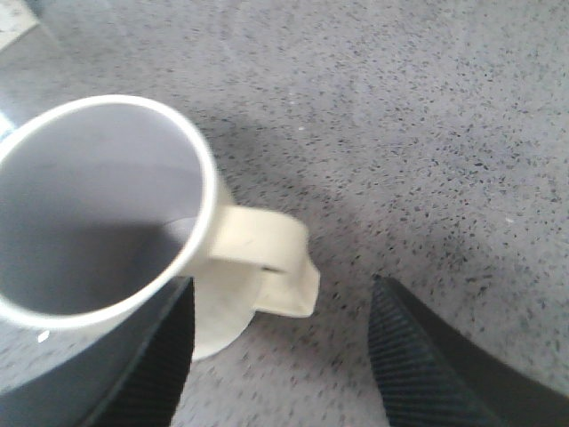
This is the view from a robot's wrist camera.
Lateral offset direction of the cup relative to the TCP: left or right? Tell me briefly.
Pretty sure it's left.

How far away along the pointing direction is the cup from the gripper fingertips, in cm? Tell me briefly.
9 cm.

